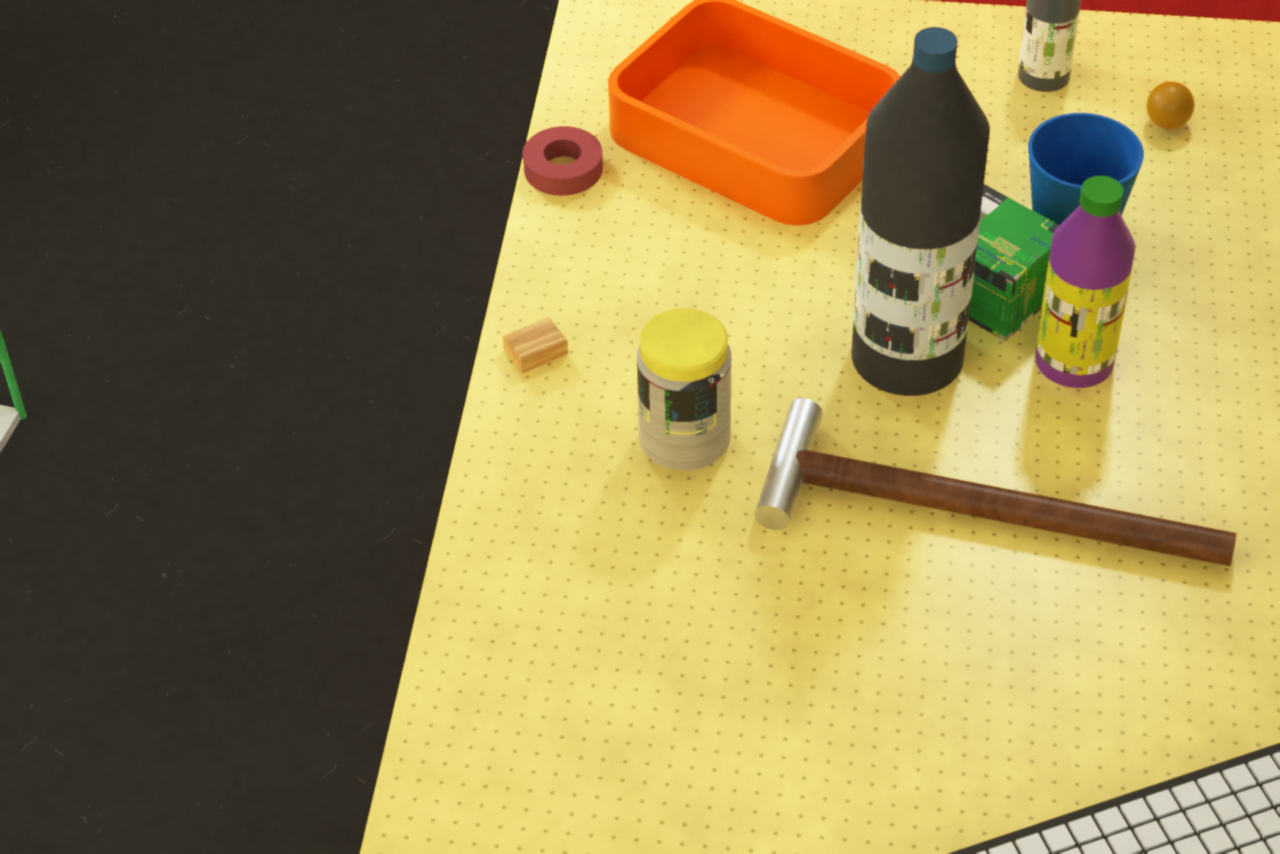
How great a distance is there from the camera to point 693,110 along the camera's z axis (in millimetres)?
2094

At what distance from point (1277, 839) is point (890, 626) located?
0.998 ft

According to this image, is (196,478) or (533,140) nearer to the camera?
(533,140)

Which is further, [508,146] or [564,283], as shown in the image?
[508,146]

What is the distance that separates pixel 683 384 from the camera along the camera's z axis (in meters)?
1.75

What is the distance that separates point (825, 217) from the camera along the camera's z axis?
2.00 meters

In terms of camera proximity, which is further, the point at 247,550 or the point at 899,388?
the point at 247,550

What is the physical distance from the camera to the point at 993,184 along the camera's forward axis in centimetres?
202.8

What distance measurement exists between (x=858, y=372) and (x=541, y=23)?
67.28 inches

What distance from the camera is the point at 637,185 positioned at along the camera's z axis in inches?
80.13

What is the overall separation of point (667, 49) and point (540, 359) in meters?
0.36

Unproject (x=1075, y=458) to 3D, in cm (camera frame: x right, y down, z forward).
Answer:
(32.7, 2.4, 182.1)

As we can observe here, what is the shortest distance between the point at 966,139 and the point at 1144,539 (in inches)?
12.43

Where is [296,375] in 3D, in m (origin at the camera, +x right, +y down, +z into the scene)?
(-0.427, -0.064, 3.014)

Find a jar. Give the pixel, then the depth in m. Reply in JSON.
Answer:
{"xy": [684, 389], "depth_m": 1.748}

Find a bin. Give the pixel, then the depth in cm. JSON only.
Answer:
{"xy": [749, 108], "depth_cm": 209.5}

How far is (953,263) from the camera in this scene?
1771 millimetres

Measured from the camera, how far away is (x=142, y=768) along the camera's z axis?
2.62 meters

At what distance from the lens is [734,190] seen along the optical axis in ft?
6.60
